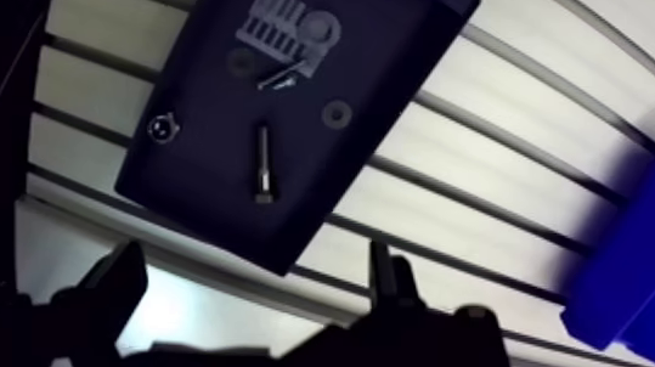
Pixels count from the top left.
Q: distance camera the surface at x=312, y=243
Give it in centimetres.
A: Looks like 32.5 cm.
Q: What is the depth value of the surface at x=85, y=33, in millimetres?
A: Roughly 255 mm.
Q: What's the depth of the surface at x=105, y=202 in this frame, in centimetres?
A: Its depth is about 31.2 cm.
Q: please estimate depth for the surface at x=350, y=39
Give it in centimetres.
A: It's 25.6 cm away.
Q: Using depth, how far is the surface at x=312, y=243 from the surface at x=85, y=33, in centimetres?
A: Estimated: 21.0 cm.
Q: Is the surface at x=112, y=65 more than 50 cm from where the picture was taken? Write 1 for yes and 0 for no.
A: 0
